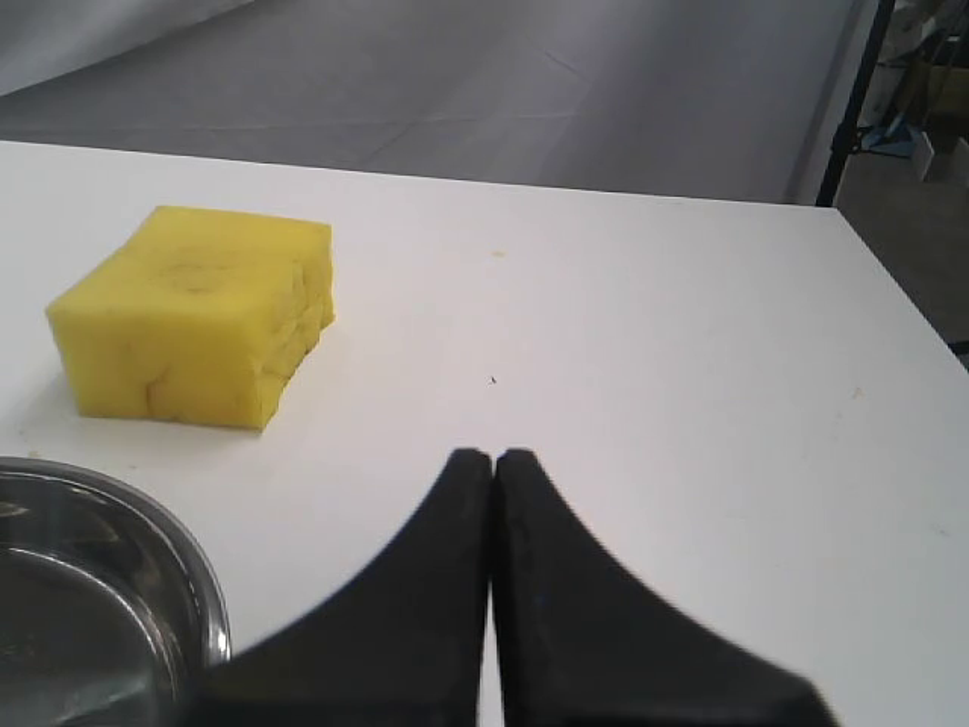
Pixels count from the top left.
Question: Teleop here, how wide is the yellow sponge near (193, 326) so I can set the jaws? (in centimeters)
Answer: Roughly 14.6 cm.

